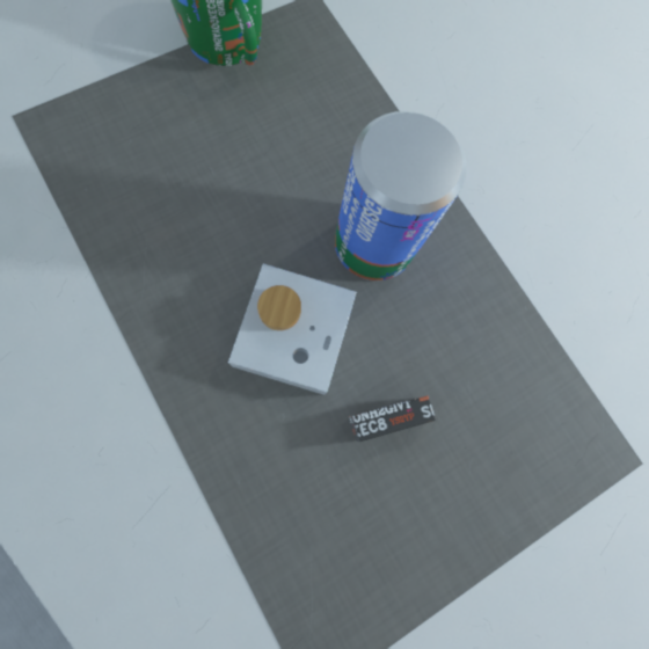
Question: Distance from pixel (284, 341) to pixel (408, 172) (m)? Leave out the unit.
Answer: 0.143

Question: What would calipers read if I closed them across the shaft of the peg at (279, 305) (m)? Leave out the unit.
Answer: 0.031

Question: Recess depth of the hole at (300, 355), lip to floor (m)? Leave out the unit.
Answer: 0.015

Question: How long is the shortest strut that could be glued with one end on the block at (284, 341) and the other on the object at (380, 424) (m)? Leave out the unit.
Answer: 0.025

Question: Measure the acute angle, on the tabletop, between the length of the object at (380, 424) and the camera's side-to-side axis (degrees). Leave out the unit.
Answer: 15

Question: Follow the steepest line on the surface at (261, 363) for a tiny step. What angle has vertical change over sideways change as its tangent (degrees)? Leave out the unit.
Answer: 0

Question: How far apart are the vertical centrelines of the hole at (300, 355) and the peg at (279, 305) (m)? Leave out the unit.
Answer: 0.037

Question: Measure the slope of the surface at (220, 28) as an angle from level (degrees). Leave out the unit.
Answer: 87

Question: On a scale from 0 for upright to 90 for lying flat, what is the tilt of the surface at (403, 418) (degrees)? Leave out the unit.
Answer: 90

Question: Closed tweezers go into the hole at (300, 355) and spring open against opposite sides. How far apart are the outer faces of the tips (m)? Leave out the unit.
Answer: 0.012

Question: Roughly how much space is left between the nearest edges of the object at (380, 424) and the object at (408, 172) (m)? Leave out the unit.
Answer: 0.096

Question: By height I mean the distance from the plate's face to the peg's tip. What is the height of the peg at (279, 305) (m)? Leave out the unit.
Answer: 0.011

